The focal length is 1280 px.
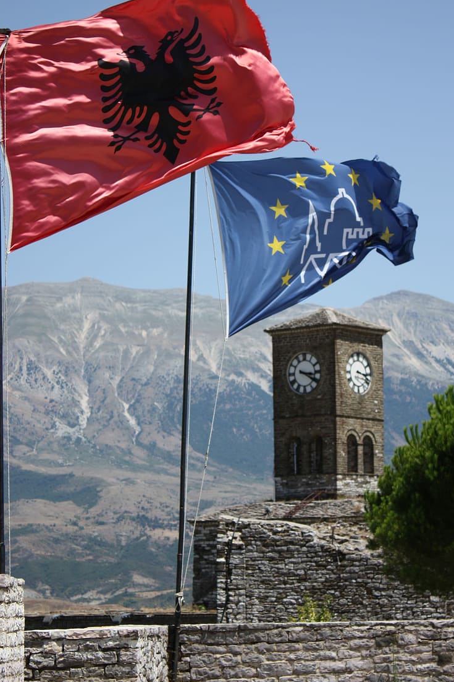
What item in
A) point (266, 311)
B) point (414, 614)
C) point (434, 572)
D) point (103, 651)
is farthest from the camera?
point (414, 614)

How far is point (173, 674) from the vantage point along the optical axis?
15.4 m

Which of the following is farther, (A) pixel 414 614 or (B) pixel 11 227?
(A) pixel 414 614

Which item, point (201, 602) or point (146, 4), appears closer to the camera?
point (146, 4)

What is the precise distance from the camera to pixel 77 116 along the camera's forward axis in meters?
14.7

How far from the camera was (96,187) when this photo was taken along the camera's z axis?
14.4m

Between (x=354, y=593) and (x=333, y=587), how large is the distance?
86 centimetres

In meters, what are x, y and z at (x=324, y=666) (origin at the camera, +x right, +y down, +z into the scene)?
(1.17, 3.88, 15.37)

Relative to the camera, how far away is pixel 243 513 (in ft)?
162

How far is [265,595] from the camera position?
41438 mm

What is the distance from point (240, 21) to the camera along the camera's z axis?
15.6 m

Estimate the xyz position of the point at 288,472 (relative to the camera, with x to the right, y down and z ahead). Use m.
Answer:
(2.76, 5.85, 57.32)

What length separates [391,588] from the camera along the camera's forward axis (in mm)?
38768

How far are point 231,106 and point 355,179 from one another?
2.95 m

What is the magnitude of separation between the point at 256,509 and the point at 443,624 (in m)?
34.0

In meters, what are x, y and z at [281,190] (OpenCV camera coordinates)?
(0.75, -2.06, 17.52)

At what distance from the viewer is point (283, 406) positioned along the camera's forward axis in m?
57.6

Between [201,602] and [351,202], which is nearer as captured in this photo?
[351,202]

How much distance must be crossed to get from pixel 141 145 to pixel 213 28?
189 cm

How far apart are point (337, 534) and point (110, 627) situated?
94.1 feet

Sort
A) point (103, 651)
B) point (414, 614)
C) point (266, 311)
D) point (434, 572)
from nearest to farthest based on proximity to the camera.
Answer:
point (103, 651) → point (266, 311) → point (434, 572) → point (414, 614)

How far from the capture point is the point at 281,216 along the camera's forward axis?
1738 centimetres

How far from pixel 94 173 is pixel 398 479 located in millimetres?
16075
